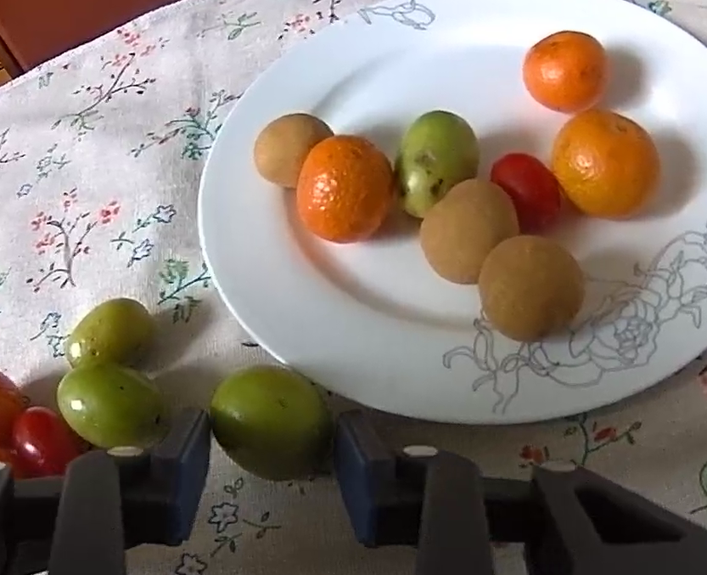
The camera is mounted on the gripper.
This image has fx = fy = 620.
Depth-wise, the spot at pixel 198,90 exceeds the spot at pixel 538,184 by 10.6 cm.
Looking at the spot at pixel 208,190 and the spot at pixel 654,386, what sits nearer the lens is the spot at pixel 654,386.
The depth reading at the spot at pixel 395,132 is 23.2 cm.
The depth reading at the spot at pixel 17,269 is 24.9 cm.
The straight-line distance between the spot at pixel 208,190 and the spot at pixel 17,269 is 10.2 cm.
